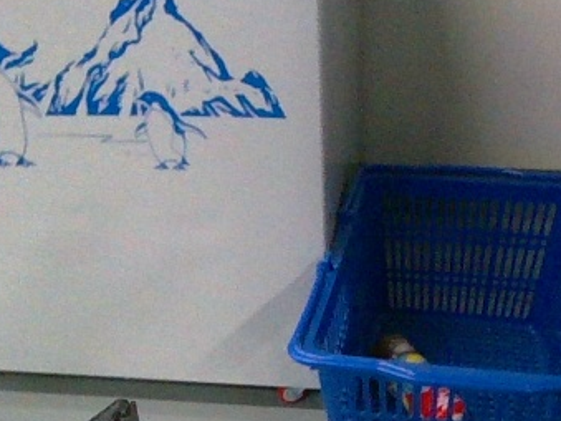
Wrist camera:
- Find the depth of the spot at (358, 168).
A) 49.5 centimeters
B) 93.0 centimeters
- B)
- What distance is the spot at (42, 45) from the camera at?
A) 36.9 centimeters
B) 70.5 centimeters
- B)
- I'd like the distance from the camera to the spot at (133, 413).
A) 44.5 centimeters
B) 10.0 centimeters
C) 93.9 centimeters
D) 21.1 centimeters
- B)
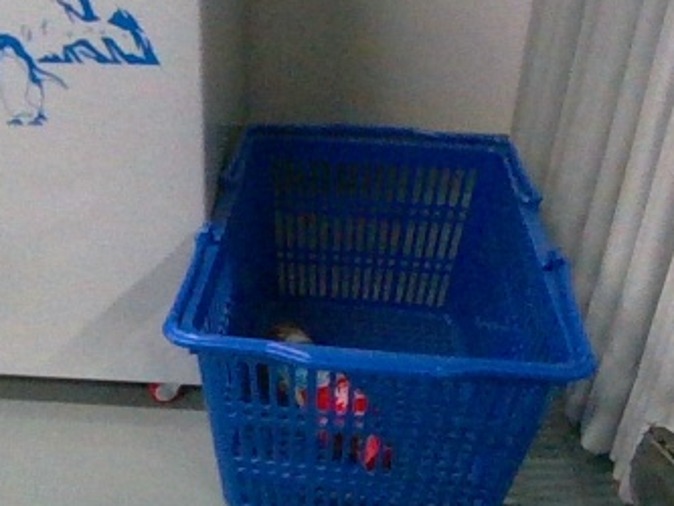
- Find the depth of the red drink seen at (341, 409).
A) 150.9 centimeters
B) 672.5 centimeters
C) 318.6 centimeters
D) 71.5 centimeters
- D)
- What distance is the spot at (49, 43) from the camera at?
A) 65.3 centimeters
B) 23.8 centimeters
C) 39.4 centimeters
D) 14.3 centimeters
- A)
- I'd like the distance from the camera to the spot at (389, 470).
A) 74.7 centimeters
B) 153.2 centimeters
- A)
